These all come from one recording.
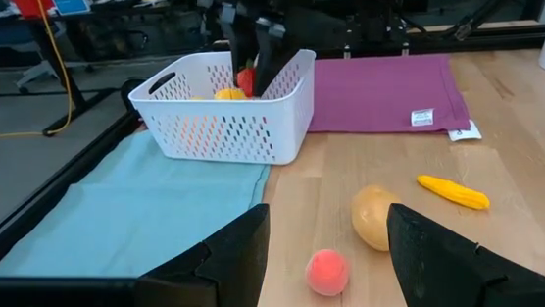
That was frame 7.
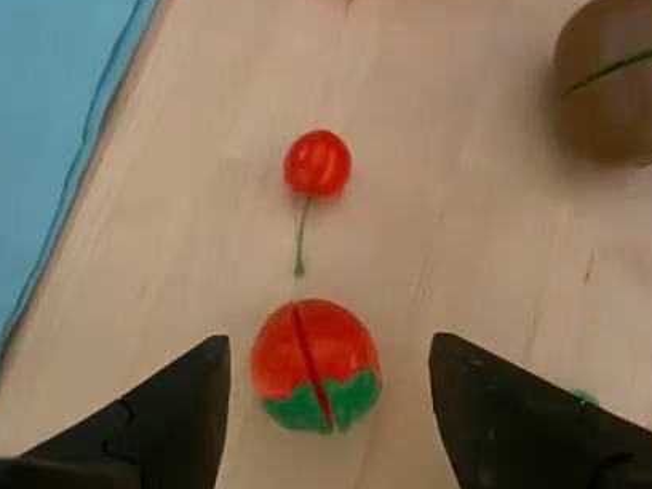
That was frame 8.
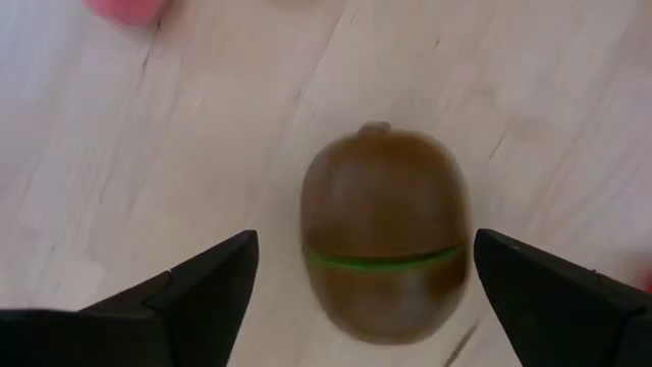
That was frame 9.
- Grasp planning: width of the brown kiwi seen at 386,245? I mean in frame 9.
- 5.0 cm
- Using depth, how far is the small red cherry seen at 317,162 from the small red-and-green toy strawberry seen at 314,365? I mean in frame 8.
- 7.6 cm
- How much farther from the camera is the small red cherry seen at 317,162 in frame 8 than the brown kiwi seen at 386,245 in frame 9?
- 10.3 cm
